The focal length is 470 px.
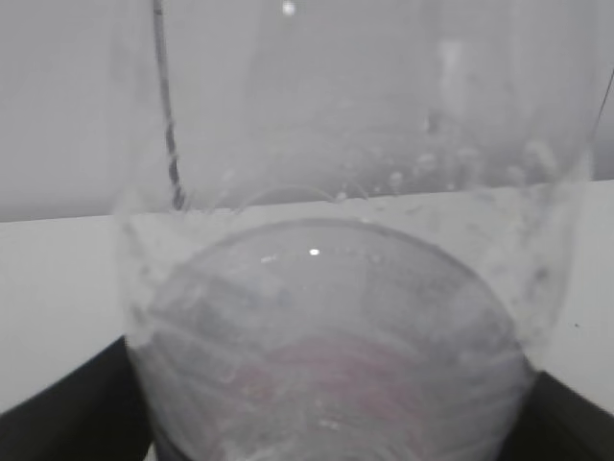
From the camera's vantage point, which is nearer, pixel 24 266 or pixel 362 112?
pixel 24 266

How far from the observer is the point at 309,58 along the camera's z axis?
348mm

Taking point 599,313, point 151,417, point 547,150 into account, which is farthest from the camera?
point 547,150

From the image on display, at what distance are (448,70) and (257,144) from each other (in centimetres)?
16.4

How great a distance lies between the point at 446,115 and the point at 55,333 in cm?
32.6

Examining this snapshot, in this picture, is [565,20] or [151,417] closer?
[151,417]

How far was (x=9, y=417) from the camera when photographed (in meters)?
0.074

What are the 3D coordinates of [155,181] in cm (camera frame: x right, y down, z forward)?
(-11.6, -2.6, 36.2)

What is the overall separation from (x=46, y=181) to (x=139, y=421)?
0.982 feet

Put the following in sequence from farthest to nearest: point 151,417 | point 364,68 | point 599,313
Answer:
point 364,68 > point 599,313 > point 151,417

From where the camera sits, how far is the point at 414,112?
392 mm

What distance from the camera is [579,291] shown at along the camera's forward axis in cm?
28.7

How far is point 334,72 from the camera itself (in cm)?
35.9

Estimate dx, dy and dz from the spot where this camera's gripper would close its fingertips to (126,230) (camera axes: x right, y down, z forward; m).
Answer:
(-0.129, -0.021, 0.212)

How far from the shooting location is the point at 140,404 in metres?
0.099

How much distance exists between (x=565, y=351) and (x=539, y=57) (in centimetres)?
25.9

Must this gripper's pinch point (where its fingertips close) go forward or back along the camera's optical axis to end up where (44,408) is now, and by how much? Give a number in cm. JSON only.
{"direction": "back", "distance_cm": 4.4}

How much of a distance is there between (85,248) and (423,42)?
0.284 meters

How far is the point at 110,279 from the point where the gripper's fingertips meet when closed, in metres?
0.196

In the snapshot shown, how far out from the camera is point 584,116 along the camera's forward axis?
1.424 ft

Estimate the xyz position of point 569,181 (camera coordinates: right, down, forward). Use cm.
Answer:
(23.7, -3.1, 43.0)

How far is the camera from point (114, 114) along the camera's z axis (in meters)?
0.334

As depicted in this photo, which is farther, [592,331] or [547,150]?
[547,150]

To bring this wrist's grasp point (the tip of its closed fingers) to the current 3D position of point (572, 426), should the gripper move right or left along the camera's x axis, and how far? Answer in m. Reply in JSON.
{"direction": "right", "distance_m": 0.039}

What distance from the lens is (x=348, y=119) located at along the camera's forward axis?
1.249 ft

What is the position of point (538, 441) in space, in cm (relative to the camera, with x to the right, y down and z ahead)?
(3.9, 3.8, 7.9)

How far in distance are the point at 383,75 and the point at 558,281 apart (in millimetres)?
194
